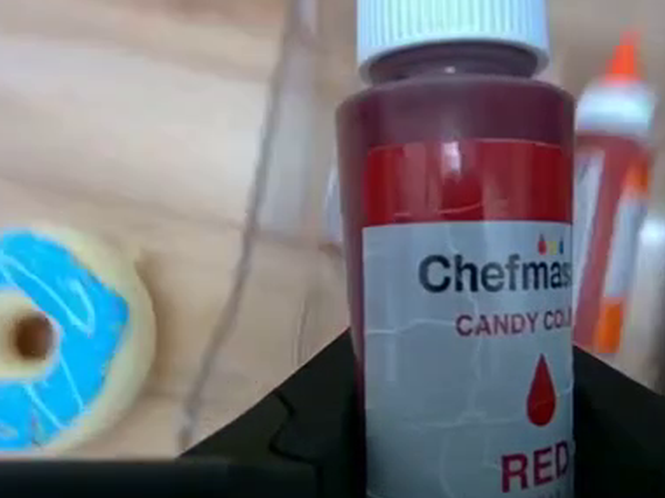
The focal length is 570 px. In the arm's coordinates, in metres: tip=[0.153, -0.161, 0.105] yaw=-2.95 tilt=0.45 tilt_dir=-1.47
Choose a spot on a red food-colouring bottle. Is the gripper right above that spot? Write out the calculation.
Red food-colouring bottle: at (452, 283)
Going straight down, the gripper lands at: (452, 350)
Offset right in the image ≈ -0.006 m
Offset up in the image ≈ 0.011 m
Image right, in the arm's axes = (cos(yaw), sin(yaw)) = (cos(-2.95), sin(-2.95)) = (-0.982, -0.190)
Image up, in the arm's axes = (-sin(yaw), cos(yaw)) = (0.190, -0.982)
Move = offset right × image right + offset up × image up = -0.006 × (-0.982, -0.190) + 0.011 × (0.190, -0.982) = (0.008, -0.010) m
Target = tip + move = (0.153, -0.161) + (0.008, -0.010) = (0.161, -0.171) m
Distance to move = √(0.008² + (-0.010)²) = 0.013 m
Lined up (within 0.02 m)? 0.013 < 0.02, so yes
